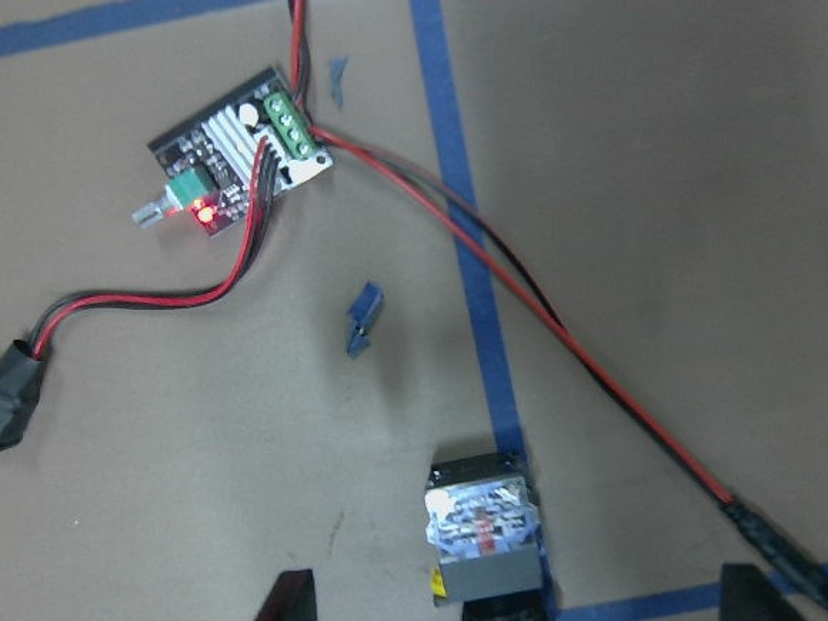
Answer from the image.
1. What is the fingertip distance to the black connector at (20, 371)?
180 mm
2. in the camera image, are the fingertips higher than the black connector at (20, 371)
no
